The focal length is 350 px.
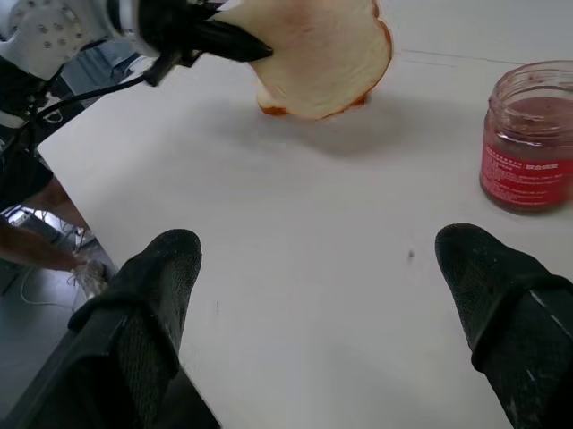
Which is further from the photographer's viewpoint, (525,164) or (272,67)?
(272,67)

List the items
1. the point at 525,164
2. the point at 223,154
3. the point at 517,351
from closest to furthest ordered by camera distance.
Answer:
the point at 517,351
the point at 525,164
the point at 223,154

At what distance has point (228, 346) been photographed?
24.8cm

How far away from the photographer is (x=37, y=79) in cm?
29.6

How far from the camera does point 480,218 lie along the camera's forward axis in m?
0.241

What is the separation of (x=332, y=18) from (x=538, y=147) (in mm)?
162

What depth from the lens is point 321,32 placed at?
0.263 m

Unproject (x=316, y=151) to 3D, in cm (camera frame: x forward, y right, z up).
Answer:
(33.4, 3.1, 6.0)

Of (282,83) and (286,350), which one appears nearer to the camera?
(286,350)

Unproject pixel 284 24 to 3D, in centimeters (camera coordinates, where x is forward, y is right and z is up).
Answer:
(26.4, 0.1, 14.3)

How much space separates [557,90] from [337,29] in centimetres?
14.7

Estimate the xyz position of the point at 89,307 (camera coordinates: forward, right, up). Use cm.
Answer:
(6.4, -3.6, -1.7)

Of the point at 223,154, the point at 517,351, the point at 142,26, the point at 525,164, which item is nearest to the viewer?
the point at 517,351

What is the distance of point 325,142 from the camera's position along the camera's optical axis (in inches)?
13.29

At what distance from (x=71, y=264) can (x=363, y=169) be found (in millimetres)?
1385

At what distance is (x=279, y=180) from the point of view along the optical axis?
1.080 feet

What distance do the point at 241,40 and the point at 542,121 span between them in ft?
0.685

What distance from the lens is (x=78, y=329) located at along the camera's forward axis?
0.062m

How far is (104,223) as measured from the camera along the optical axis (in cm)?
38.7

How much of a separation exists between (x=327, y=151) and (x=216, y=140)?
0.143 m

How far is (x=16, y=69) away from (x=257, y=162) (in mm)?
215

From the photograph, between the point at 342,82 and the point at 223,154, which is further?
the point at 223,154

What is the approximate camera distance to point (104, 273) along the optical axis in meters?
1.408
